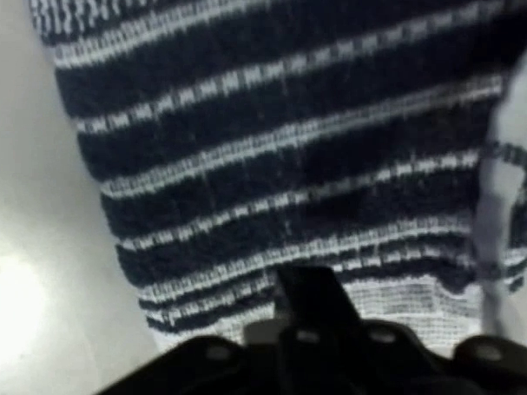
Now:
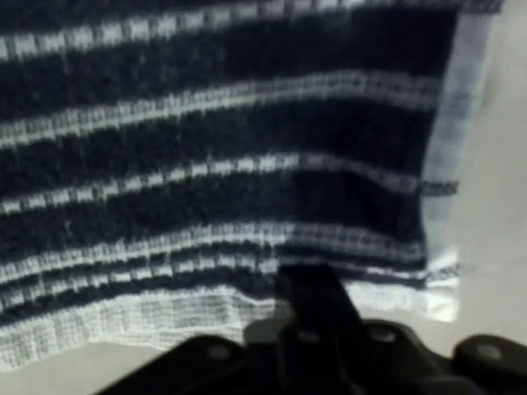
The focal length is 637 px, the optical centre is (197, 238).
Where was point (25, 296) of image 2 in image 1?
[252, 288]
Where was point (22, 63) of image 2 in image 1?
[249, 90]
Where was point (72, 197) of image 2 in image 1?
[291, 200]
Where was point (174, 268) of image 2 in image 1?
[383, 259]
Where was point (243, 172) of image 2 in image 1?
[447, 168]
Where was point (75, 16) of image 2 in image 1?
[292, 45]
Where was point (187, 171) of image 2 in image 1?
[392, 171]
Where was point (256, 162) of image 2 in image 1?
[459, 159]
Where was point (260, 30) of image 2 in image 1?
[455, 36]
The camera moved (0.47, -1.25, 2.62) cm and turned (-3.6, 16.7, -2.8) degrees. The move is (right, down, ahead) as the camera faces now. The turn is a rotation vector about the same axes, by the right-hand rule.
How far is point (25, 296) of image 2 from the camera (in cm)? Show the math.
In image 1: (252, 288)
Lens distortion: small
Corrected for the turn = (252, 288) rotated by (3.6, -16.7, 2.8) degrees = (63, 246)
Shift in y = 246 − 296 = -50 px
Pixels from centre = 246 − 238 = 8 px
Depth = (focal length × move down − pixels from centre × move ahead) / shift = (637 × (-1.25) − 8 × 2.62) / (-50) = (-796.25 − 20.96) / (-50) = -817.21 / (-50) = 16.3 cm
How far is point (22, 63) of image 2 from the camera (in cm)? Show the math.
In image 1: (249, 90)
Lens distortion: small
Corrected for the turn = (249, 90) rotated by (3.6, -16.7, 2.8) degrees = (69, 42)
Shift in x = 69 − 22 = 47 px
Pixels from centre = 69 − 197 = -128 px
Depth = (focal length × move right − pixels from centre × move ahead) / shift = (637 × 0.47 − (-128) × 2.62) / 47 = (299.39 − (-335.36)) / 47 = 634.75 / 47 = 13.5 cm
